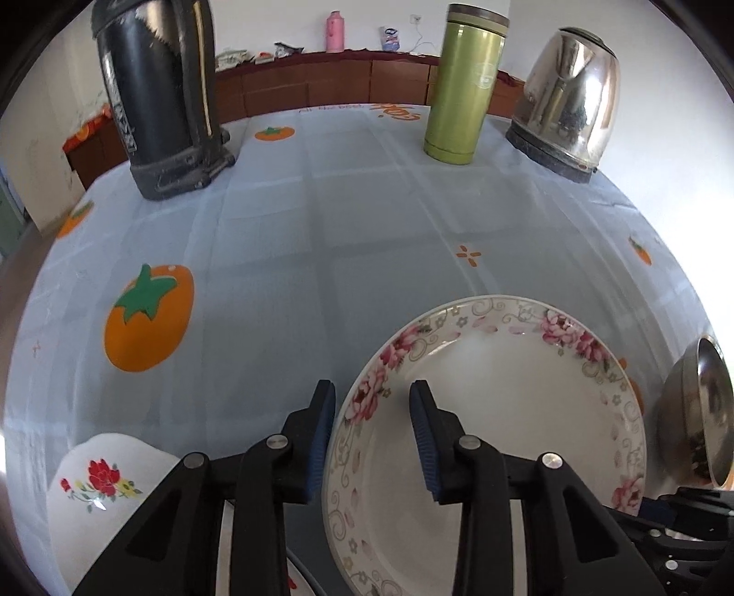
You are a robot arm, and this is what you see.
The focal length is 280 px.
What's the range from the camera to the spot at pixel (347, 467), in centimetres? -> About 9.5 cm.
closer one? the spot at pixel (475, 343) / the spot at pixel (409, 265) -> The spot at pixel (475, 343).
what is distance between the spot at pixel (475, 343) and the spot at pixel (161, 402)
(in centimetres) -> About 17.7 cm.
